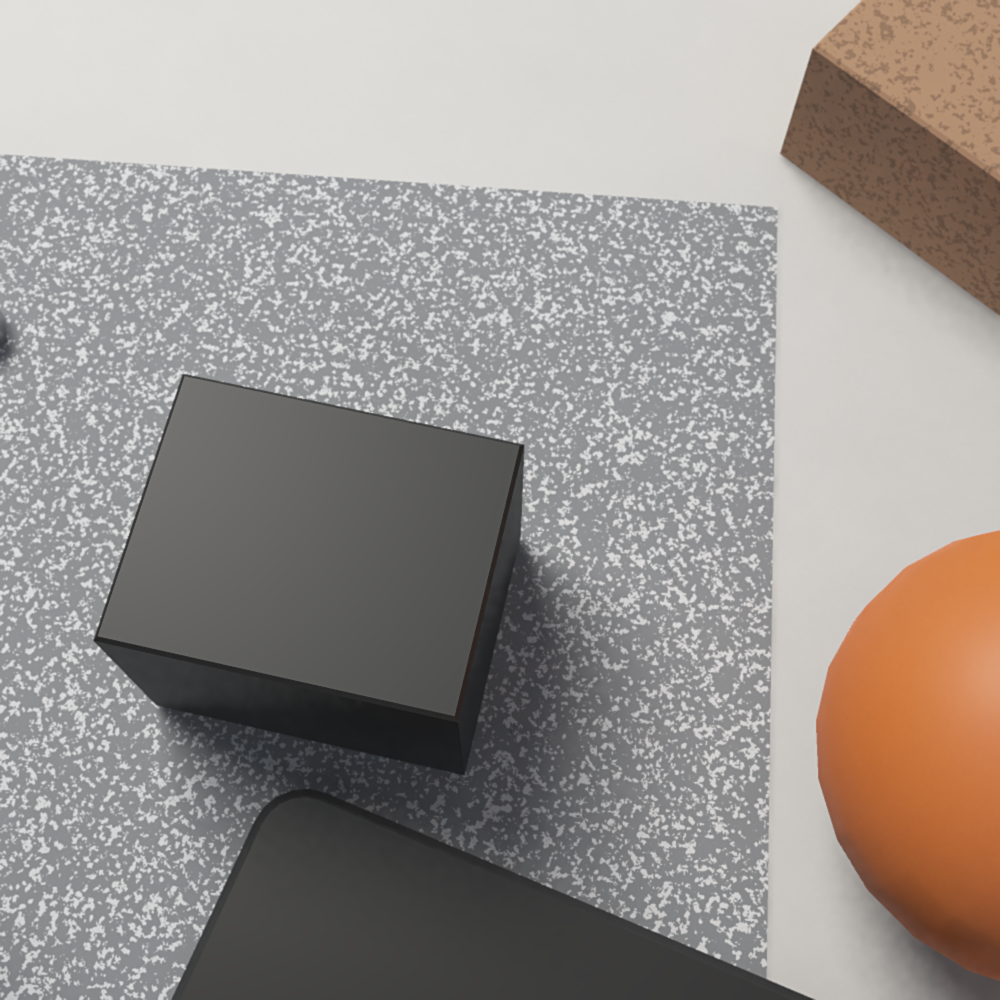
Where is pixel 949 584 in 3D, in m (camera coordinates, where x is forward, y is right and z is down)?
(0.251, 0.077, 0.014)

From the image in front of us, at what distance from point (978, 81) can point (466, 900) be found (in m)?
0.201

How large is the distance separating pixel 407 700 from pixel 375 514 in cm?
3.5

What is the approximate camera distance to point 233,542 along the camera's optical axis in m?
0.264

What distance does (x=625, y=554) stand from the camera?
1.046 ft

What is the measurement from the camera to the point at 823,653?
1.022 feet

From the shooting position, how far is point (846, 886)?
294mm

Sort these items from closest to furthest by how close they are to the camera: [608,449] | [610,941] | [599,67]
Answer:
[610,941] → [608,449] → [599,67]

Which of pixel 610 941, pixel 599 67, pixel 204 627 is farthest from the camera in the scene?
pixel 599 67

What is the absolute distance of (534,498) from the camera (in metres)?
0.323

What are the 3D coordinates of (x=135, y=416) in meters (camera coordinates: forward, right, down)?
(0.330, -0.082, -0.019)

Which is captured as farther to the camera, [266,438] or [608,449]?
[608,449]

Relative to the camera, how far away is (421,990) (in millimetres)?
279

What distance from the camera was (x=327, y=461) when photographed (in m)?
0.270

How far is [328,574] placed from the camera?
0.262m

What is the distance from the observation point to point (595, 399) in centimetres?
33.2

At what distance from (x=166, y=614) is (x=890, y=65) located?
0.191 m

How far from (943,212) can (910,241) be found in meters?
0.017

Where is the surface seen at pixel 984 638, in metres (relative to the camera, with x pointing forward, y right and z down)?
(0.240, 0.079, 0.023)

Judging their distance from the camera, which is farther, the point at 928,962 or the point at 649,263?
the point at 649,263

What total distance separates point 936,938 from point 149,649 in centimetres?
14.4

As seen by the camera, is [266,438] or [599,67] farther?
[599,67]

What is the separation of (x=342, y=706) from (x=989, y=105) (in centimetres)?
18.5
